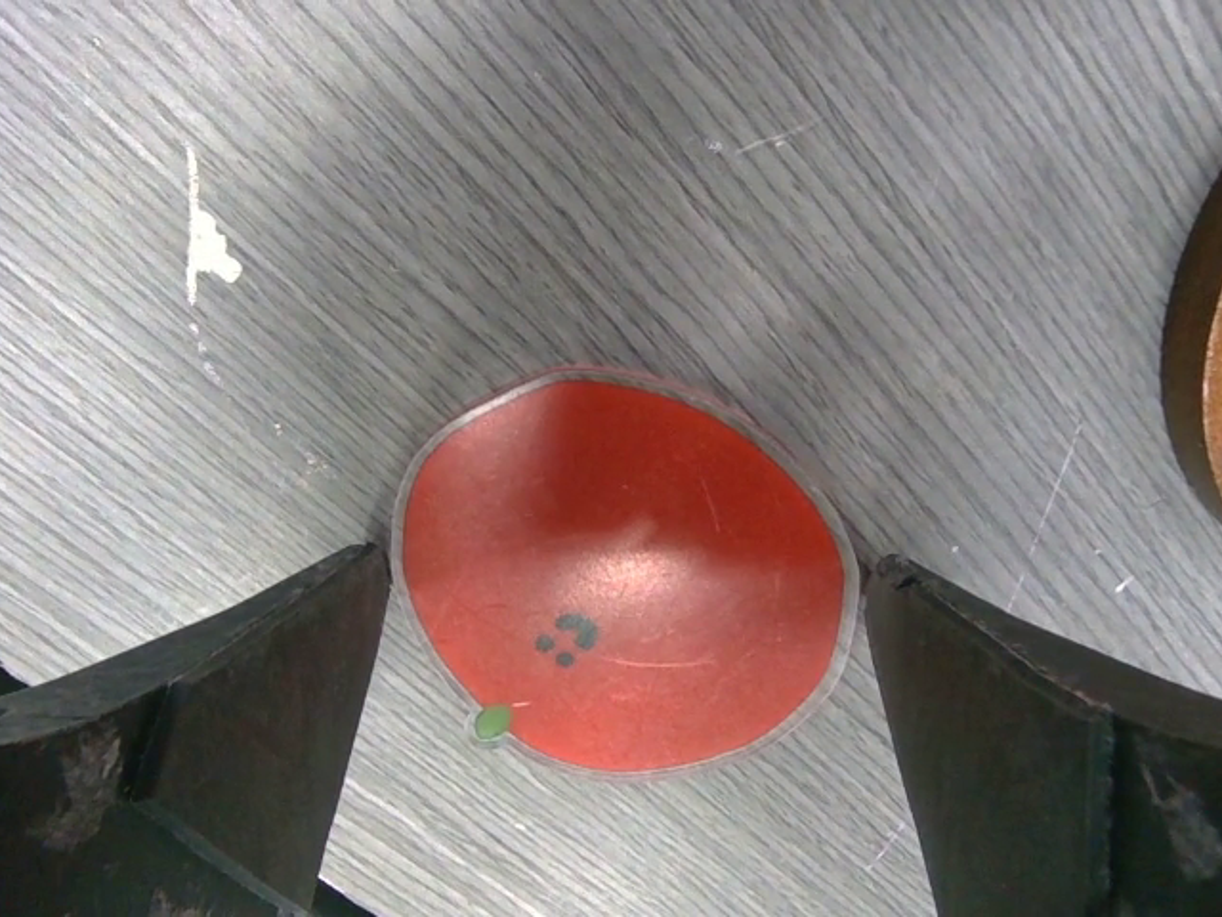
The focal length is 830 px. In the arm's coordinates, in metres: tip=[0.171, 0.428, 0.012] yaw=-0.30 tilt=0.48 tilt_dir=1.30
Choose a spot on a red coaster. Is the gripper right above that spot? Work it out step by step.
Red coaster: pixel (627, 577)
Spot straight below the gripper: (620, 568)
Gap right in the picture ≈ 0.001 m
Gap up in the picture ≈ 0.000 m
Picture right, in the arm's axes = (cos(yaw), sin(yaw)) = (cos(-0.30), sin(-0.30)) = (0.955, -0.296)
Picture up, in the arm's axes = (-sin(yaw), cos(yaw)) = (0.296, 0.955)
Move = gap right · picture right + gap up · picture up = 0.001 · (0.955, -0.296) + 0.000 · (0.296, 0.955) = (0.001, 0.000) m
New position = tip + move = (0.171, 0.428) + (0.001, 0.000) = (0.172, 0.428) m
Distance to move = √(0.001² + 0.000²) = 0.001 m
Lined up (within 0.02 m)? 0.001 < 0.02, so yes
